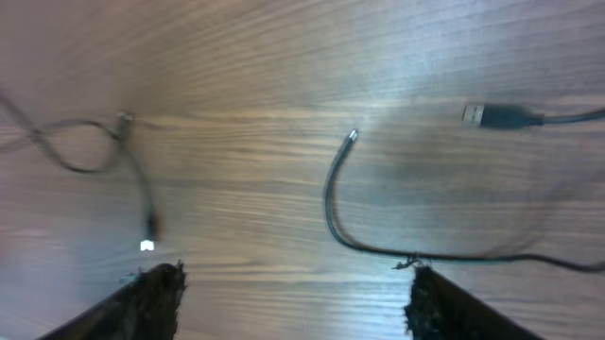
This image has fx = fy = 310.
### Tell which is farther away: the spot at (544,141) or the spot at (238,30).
the spot at (238,30)

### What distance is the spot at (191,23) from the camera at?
29.6 centimetres

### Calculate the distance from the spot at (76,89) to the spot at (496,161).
45.8 centimetres

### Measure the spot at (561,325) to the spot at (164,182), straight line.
39.8 centimetres

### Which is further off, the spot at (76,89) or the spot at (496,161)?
the spot at (76,89)

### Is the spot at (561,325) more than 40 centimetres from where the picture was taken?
nope

